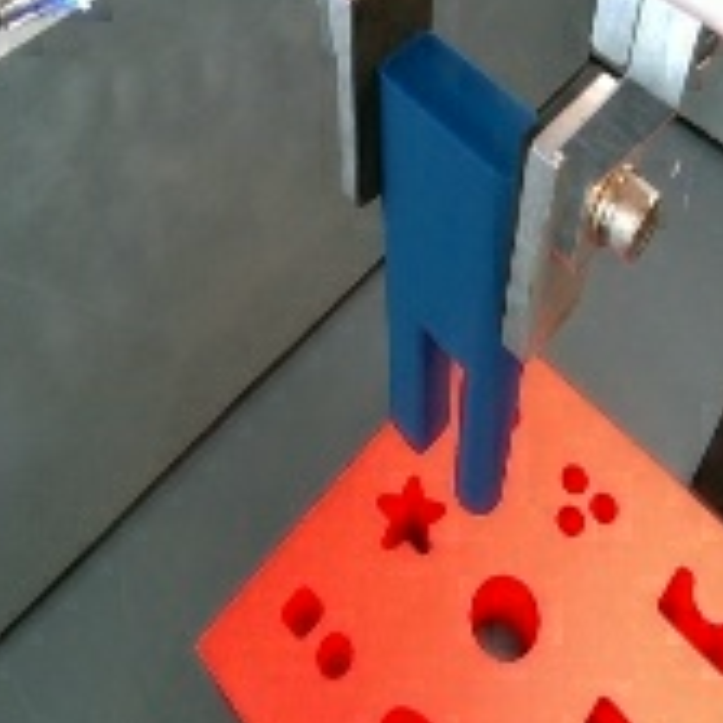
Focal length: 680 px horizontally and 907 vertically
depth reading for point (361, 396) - 0.469 meters
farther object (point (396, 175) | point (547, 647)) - point (547, 647)
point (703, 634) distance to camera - 0.337 meters
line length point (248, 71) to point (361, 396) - 0.182 meters
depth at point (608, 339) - 0.474 meters
